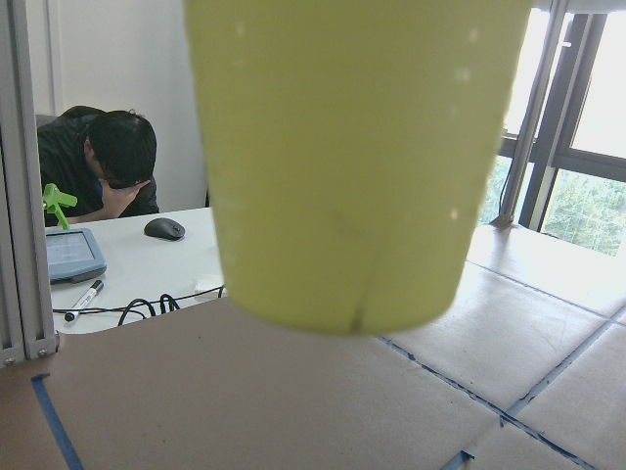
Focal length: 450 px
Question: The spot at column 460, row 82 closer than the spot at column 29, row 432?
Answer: yes

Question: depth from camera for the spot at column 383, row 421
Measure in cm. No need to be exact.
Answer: approx. 49 cm

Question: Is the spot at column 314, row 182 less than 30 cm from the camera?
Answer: yes

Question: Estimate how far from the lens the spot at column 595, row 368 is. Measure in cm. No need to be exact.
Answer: approx. 63 cm

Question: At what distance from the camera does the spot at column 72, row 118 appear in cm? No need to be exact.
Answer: approx. 142 cm

